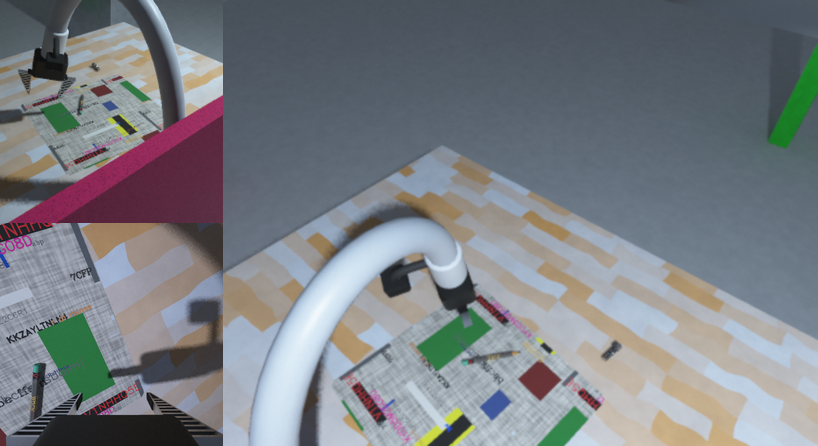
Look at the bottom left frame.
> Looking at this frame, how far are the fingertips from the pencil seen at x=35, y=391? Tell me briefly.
It's 0.113 metres.
